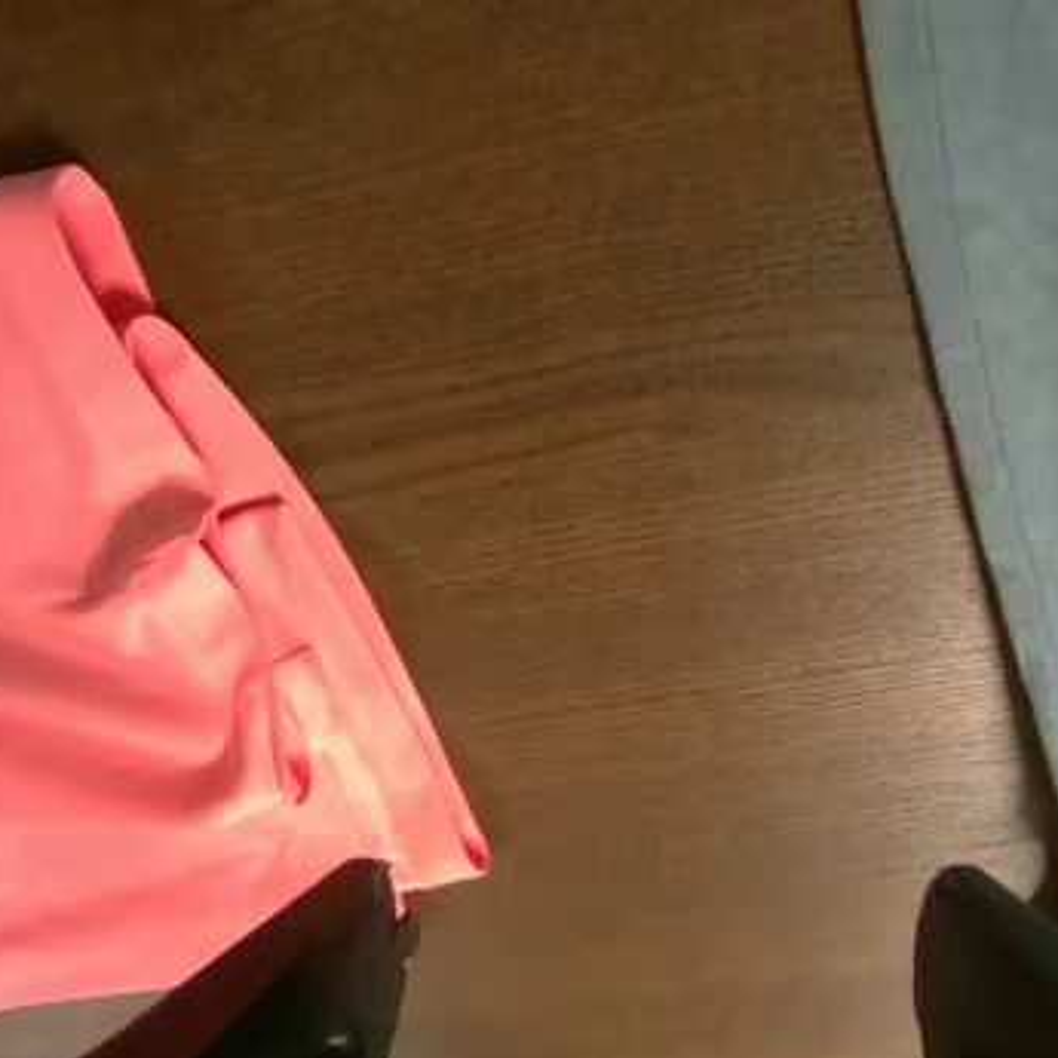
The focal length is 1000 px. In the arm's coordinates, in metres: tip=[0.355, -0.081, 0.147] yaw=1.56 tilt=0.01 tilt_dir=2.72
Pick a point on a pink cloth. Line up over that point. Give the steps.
Pink cloth: at (56, 719)
Spot straight below the gripper: (657, 429)
Offset right in the picture ≈ -0.145 m
Offset up in the picture ≈ -0.066 m
Picture right, in the arm's axes = (cos(yaw), sin(yaw)) = (cos(1.56), sin(1.56)) = (0.011, 1.000)
Picture up, in the arm's axes = (-sin(yaw), cos(yaw)) = (-1.000, 0.011)
Move = offset right × picture right + offset up × picture up = -0.145 × (0.011, 1.000) + (-0.066) × (-1.000, 0.011) = (0.064, -0.146) m
Target = tip + move = (0.355, -0.081) + (0.064, -0.146) = (0.419, -0.227) m
Distance to move = √(0.064² + (-0.146)²) = 0.159 m
Lined up before moving (within 0.02 m)? 0.159 ≥ 0.02, so no
